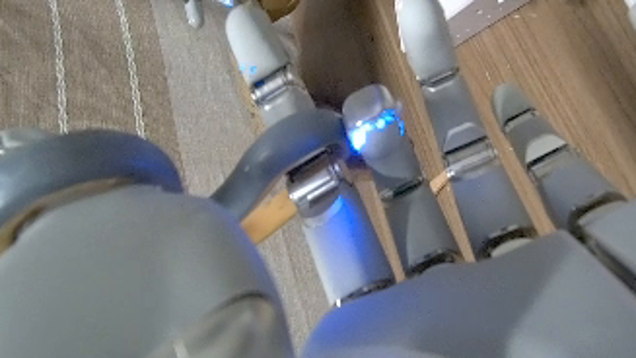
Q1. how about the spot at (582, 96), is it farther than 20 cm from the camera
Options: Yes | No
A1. Yes

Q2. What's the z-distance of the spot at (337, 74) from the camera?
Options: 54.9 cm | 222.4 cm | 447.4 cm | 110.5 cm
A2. 54.9 cm

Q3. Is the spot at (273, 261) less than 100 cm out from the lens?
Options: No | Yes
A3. Yes

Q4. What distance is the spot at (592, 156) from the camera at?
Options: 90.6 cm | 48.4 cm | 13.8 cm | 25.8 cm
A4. 25.8 cm

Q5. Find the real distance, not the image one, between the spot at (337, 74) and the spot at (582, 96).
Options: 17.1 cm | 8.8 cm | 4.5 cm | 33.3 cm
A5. 33.3 cm

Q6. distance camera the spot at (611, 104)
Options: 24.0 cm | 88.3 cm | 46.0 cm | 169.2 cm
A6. 24.0 cm

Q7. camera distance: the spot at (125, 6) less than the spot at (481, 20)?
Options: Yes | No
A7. No

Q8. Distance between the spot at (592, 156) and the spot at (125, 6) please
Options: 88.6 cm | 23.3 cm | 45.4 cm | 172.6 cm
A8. 88.6 cm

